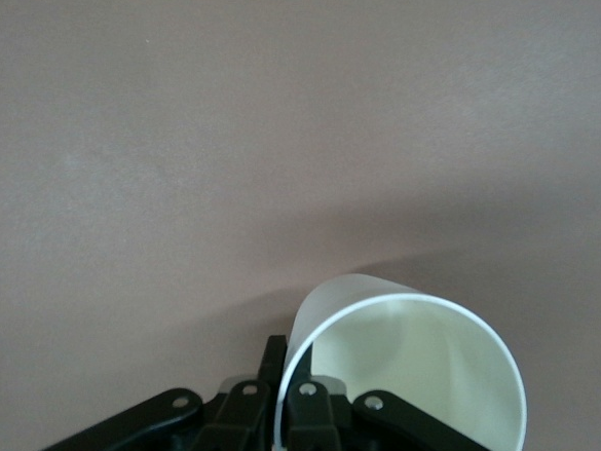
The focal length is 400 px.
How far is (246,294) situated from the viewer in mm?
236

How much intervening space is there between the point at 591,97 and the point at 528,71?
4.4 centimetres

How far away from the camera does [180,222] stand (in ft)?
0.764

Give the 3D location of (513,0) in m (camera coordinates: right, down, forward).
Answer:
(0.129, -0.137, 0.234)

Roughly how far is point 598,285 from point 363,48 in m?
0.209

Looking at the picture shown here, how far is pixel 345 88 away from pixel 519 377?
6.81 inches

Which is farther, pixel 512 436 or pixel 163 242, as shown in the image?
pixel 163 242

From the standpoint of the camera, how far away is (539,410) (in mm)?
247

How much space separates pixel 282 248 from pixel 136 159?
0.098 metres

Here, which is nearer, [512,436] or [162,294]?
[512,436]

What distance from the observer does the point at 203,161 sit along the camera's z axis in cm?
23.2

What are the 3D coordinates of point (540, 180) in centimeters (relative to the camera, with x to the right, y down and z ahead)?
(14.9, -2.8, 24.0)

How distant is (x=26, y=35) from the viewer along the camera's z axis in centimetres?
22.5

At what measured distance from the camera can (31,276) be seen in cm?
23.1

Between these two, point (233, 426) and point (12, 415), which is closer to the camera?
point (233, 426)

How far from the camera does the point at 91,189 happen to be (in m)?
0.230

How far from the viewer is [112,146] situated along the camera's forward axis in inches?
9.04

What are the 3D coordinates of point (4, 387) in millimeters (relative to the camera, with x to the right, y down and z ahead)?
(-170, 93, 234)

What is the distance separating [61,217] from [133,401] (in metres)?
0.115

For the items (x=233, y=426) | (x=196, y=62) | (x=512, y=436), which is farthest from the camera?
(x=196, y=62)

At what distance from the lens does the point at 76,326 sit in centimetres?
23.4

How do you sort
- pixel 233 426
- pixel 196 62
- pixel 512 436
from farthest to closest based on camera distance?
pixel 196 62 → pixel 512 436 → pixel 233 426

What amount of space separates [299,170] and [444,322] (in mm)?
115
